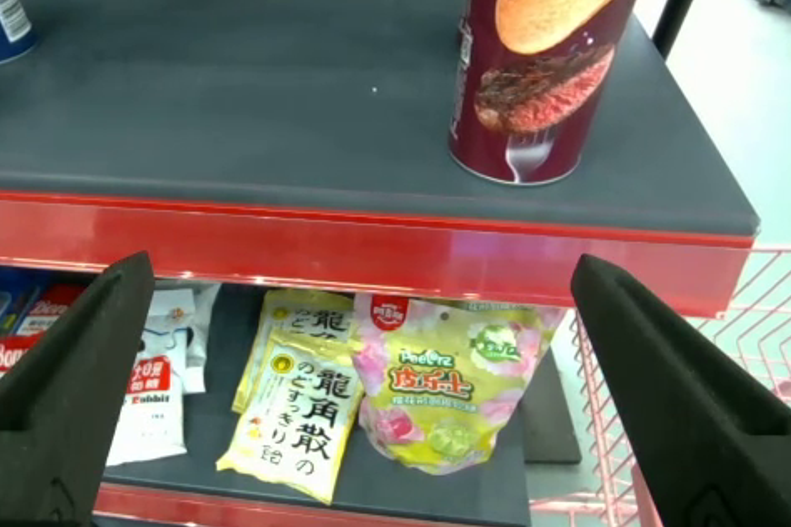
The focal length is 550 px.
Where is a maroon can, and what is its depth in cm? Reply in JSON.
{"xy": [541, 34], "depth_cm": 21.4}
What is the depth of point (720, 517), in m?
0.076
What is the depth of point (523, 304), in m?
0.269
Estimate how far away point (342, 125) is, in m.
0.305
